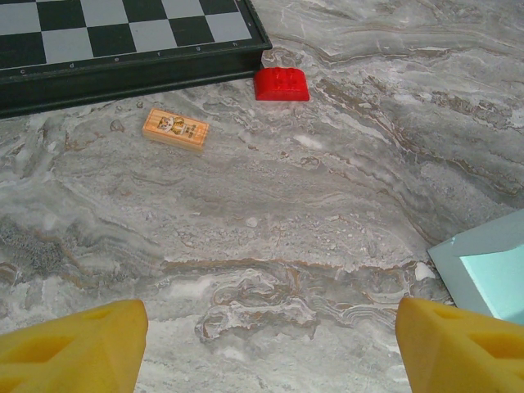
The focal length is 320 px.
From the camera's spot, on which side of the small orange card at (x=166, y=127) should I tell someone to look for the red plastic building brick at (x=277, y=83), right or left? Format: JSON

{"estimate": "right"}

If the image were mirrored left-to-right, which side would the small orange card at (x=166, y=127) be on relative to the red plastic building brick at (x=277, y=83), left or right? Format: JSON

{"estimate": "right"}

